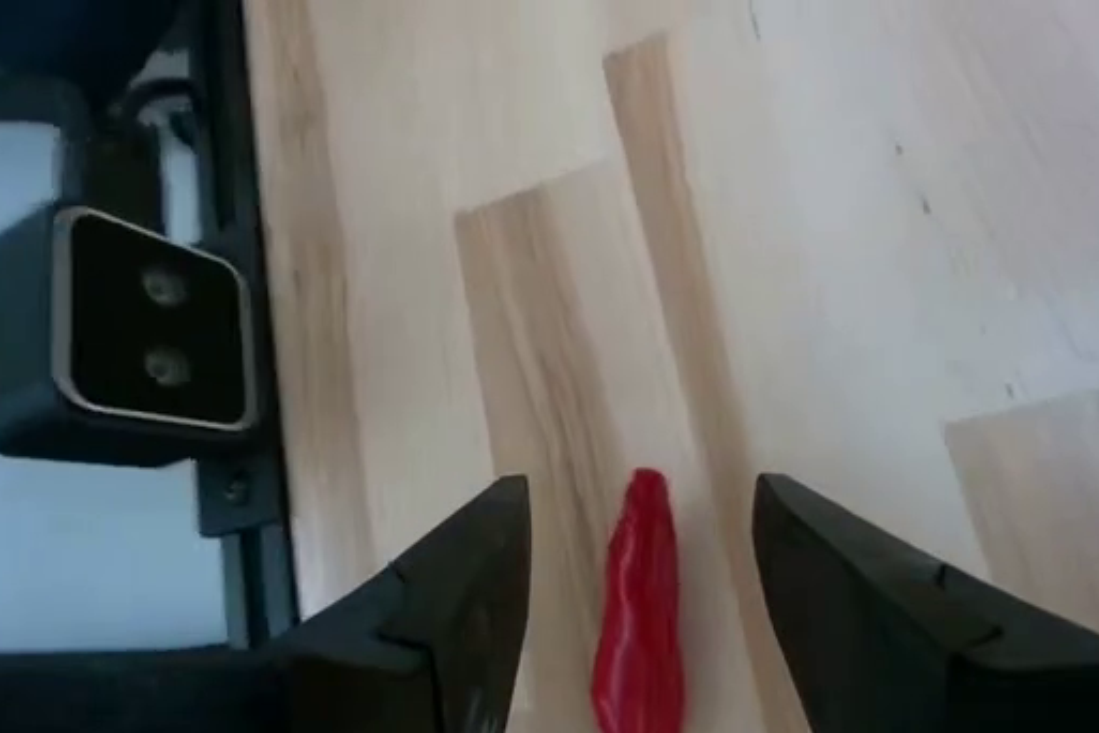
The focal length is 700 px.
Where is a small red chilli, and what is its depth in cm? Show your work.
Pixel: (630, 622)
Opposite edges: (603, 619), (678, 619)
Apparent size = 678 - 603 = 75 px
True size ≈ 1.4 cm
Depth = focal length · true size / apparent size = 700 · 1.4 / 75 = 13.1 cm
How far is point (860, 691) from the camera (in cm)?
7.4
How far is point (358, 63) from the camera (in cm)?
18.5
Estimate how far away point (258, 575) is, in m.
0.16
